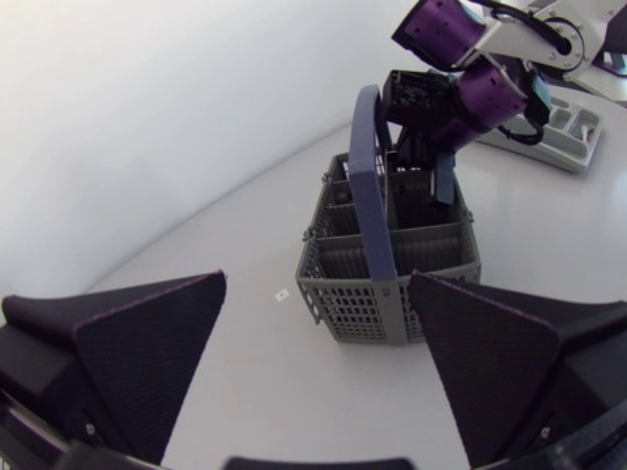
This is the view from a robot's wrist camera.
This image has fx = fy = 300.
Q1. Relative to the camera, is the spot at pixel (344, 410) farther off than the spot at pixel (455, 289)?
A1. yes

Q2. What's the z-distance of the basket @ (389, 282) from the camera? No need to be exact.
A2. 0.22 m

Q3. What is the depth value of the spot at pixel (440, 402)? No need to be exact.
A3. 0.23 m

